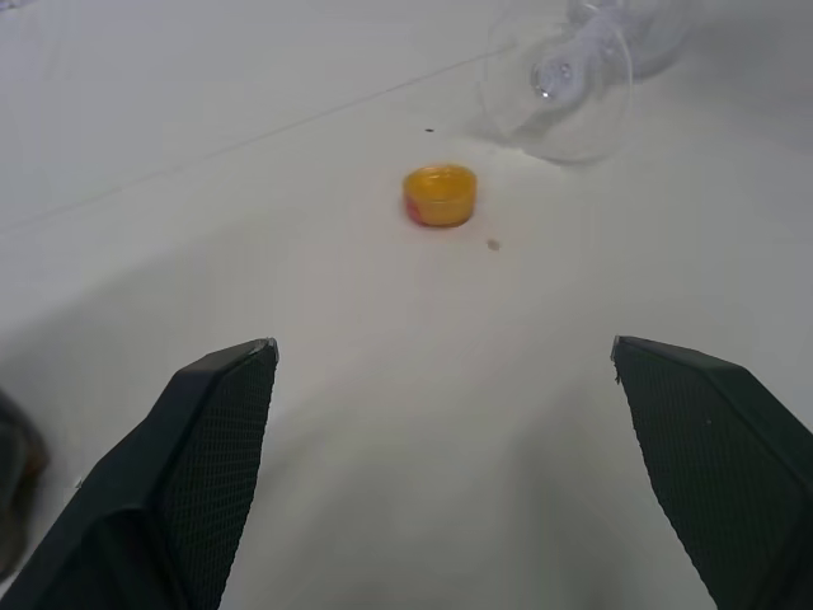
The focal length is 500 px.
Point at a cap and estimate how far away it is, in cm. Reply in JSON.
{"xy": [440, 196], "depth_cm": 20.2}
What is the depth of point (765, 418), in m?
0.07
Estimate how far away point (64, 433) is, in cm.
14.0
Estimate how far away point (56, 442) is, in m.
0.14
